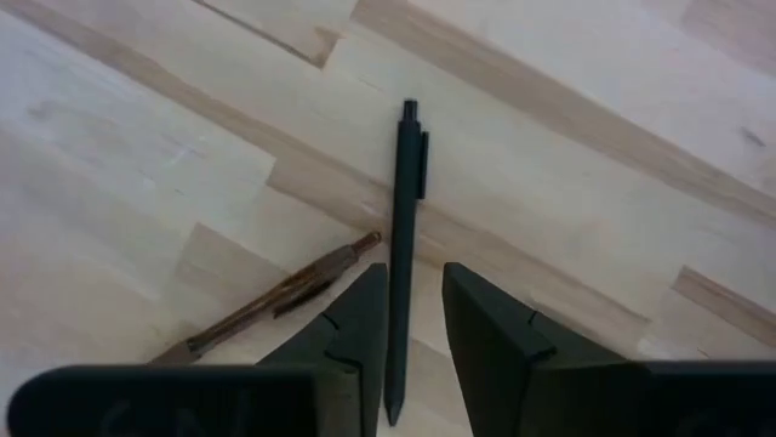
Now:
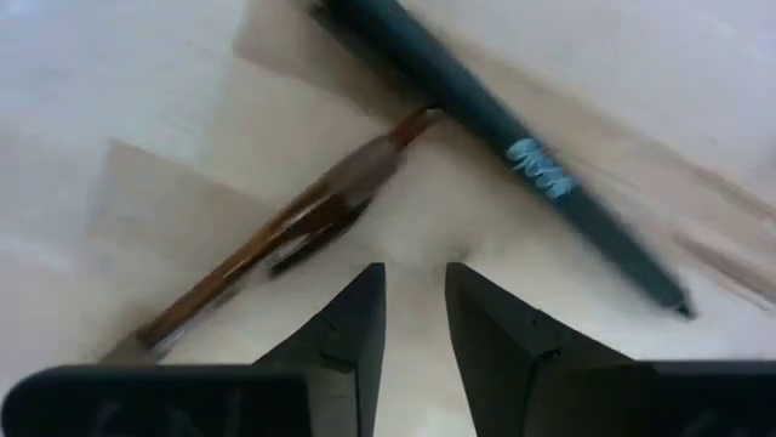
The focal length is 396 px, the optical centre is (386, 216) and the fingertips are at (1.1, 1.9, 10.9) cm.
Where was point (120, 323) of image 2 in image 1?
[176, 334]
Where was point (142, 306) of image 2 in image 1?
[191, 325]
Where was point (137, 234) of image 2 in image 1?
[199, 280]
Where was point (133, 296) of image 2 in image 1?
[187, 318]
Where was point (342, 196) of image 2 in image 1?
[323, 273]
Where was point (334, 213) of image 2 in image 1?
[317, 282]
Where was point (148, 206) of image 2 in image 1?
[210, 264]
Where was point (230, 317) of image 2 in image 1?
[246, 339]
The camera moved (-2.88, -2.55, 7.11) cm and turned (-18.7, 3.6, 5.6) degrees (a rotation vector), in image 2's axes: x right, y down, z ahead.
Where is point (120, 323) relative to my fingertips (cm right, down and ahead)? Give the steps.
Same point in image 1: (176, 334)
Lens distortion: small
Without the rotation = (176, 334) rotated by (18.7, -3.6, -5.6) degrees = (161, 224)
Parallax in y = 224 − 323 = -99 px
Pixels from centre = 224 − 216 = 8 px
Depth = (focal length × move down − pixels from centre × move ahead) ÷ parallax = (396 × (-2.55) − 8 × 7.11) ÷ (-99) = (-1009.8 − 56.88) ÷ (-99) = -1066.68 ÷ (-99) = 10.8 cm
Right of the camera ≈ -7.4 cm
Down from the camera ≈ 3.0 cm
Offset = (right, down, depth) − fingertips = (-7.4, 3.0, 10.8) − (1.1, 1.9, 10.9) = (-8.5, 1.1, -0.1) cm
If I closed now, would that point be between the fingertips? no
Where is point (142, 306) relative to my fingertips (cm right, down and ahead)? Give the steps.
Same point in image 1: (191, 325)
Lens distortion: small
Without the rotation = (191, 325) rotated by (18.7, -3.6, -5.6) degrees = (173, 214)
Parallax in y = 214 − 306 = -92 px
Pixels from centre = 214 − 216 = -2 px
Depth = (focal length × move down − pixels from centre × move ahead) ÷ parallax = (396 × (-2.55) − (-2) × 7.11) ÷ (-92) = (-1009.8 − (-14.22)) ÷ (-92) = -995.58 ÷ (-92) = 10.8 cm
Right of the camera = (x − centre x) × depth ÷ focal length = (142 − 386) × 10.8 ÷ 396 = -6.7 cm
Down from the camera = (y − centre y) × depth ÷ focal length = (306 − 216) × 10.8 ÷ 396 = 2.5 cm
Offset = (right, down, depth) − fingertips = (-6.7, 2.5, 10.8) − (1.1, 1.9, 10.9) = (-7.8, 0.6, -0.1) cm
If I closed now, would that point be between the fingertips? no
